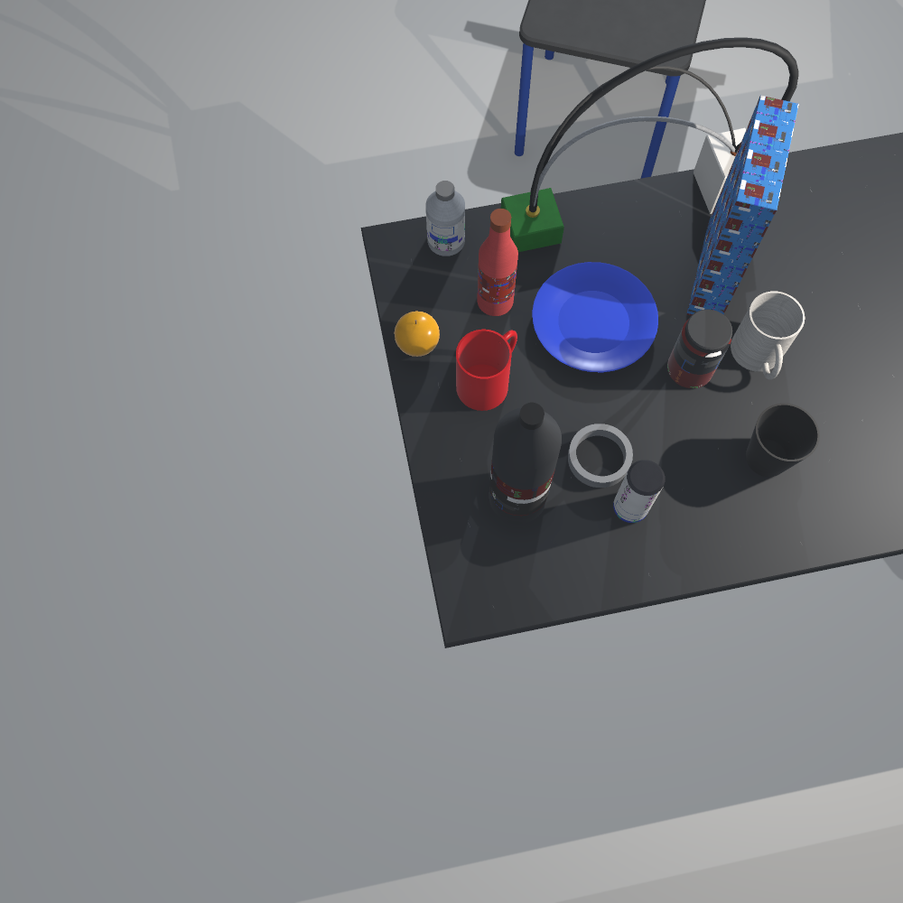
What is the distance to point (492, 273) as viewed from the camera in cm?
146.1

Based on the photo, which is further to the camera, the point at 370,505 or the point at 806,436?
the point at 370,505

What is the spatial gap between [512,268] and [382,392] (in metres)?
1.149

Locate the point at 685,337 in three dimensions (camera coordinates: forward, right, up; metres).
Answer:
(1.430, 0.348, 0.170)

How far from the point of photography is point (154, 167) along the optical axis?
2848 millimetres

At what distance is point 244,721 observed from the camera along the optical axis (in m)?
2.260

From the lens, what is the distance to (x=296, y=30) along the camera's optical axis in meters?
3.038

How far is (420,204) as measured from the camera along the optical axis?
2792mm

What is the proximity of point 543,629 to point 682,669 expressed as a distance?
34.2 cm

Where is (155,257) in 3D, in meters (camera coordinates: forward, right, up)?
(2.732, -0.840, 0.550)

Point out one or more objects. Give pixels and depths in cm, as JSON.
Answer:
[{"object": "jar", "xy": [700, 349], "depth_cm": 141.2}]

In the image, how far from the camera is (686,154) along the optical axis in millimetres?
2849

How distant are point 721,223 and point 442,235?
439mm

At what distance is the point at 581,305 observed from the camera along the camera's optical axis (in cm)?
158.1

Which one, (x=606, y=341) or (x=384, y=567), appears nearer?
(x=606, y=341)

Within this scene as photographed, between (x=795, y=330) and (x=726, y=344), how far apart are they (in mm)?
151

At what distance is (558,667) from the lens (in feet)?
7.545
